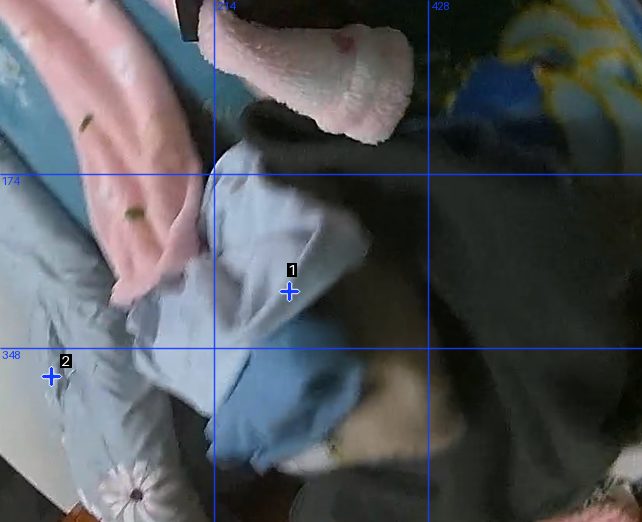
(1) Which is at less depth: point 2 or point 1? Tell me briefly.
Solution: Of point 2 and point 1, the camera is closer to point 1.
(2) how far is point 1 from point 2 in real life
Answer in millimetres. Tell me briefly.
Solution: Point 2 and point 1 sit about 986 mm from each other.
